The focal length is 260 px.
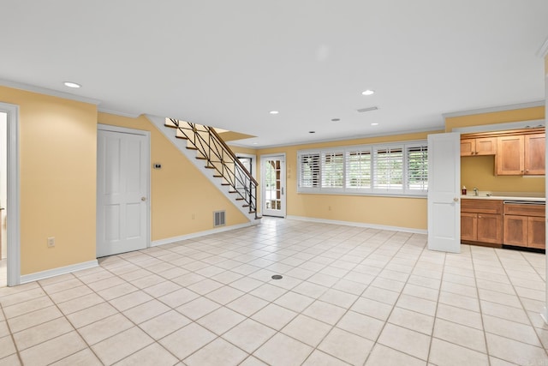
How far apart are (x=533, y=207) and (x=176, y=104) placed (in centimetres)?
614

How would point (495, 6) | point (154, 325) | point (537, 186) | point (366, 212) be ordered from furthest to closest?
point (366, 212) → point (537, 186) → point (154, 325) → point (495, 6)

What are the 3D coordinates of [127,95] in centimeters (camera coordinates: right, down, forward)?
(-209, -124, 370)

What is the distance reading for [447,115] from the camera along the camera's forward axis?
4.77m

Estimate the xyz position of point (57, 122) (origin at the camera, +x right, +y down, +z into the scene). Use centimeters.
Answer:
(-295, -83, 355)

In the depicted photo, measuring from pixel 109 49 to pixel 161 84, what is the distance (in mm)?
892

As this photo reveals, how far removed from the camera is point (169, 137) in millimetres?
5297

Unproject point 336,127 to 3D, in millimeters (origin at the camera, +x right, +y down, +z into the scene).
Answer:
(1403, -1258, 5883)

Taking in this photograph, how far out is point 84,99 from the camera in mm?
3762

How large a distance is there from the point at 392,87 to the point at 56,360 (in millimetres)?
4301

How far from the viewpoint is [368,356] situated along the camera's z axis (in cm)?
194

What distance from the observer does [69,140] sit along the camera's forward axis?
3654 mm

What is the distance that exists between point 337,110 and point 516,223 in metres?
3.67

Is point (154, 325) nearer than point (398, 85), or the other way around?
point (154, 325)

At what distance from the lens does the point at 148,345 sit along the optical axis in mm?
2072

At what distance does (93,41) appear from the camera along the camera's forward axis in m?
2.27

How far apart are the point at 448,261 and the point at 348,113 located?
2.92 meters

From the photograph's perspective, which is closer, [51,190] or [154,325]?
[154,325]

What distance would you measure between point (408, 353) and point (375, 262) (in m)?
2.16

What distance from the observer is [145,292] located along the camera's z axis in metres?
3.03

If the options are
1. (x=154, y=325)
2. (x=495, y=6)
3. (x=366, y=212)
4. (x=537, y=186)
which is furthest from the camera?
(x=366, y=212)

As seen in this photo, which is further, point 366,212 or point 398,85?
point 366,212

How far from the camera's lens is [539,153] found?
14.8 feet
